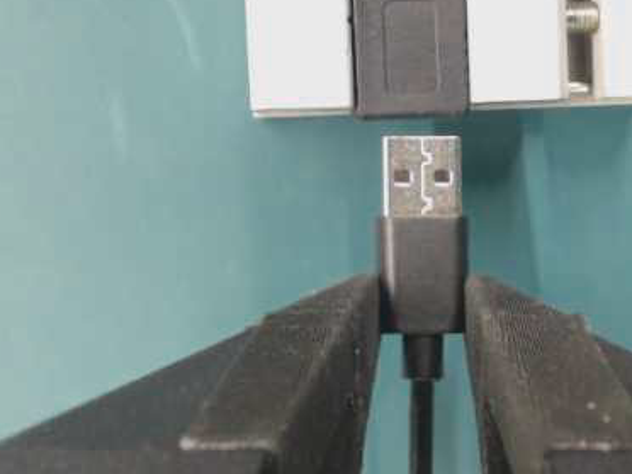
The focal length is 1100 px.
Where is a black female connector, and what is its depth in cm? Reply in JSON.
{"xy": [410, 26], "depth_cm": 16.5}
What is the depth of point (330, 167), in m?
0.18
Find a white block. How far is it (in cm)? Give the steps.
Position in the image: (299, 26)
Edge pixels: (246, 24), (349, 20)
Size in the image = √((349 − 246)² + (24 − 20)²) = 103 px
Real size ≈ 1.5 cm
Depth = focal length × real size ÷ size in the image = 1100 × 1.5 ÷ 103 = 16.0 cm
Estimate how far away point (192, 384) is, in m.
0.10
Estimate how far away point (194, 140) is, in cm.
18.0
